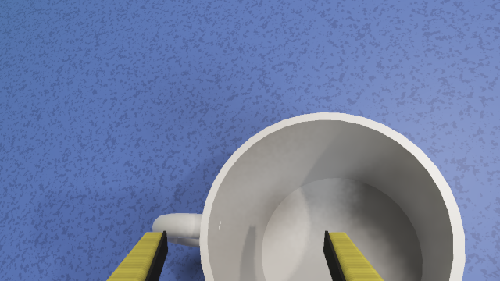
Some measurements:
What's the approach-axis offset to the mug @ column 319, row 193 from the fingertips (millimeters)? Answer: Approximately 81 millimeters.
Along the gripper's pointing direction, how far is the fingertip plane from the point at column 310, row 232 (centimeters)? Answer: Approximately 6.8 centimeters.
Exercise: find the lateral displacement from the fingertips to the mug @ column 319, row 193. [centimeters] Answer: Right by 4.0 centimeters.
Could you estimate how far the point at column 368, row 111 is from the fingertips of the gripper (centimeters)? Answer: Approximately 13.2 centimeters.
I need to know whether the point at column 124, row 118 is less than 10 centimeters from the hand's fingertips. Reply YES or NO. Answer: NO.
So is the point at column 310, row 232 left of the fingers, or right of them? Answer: Right.
